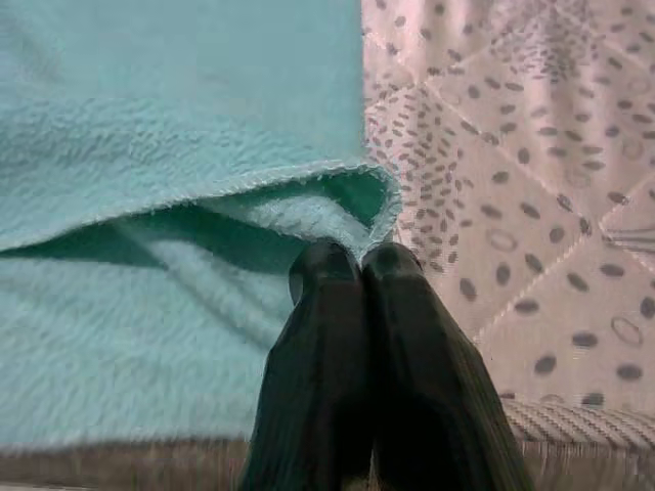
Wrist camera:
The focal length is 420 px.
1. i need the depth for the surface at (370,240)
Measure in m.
0.111 m
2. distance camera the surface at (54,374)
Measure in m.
0.102 m
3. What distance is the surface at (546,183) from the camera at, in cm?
17.5 cm
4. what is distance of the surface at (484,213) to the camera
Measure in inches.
6.5 in
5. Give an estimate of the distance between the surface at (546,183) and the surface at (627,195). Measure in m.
0.035 m
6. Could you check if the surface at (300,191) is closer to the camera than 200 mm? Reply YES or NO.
YES
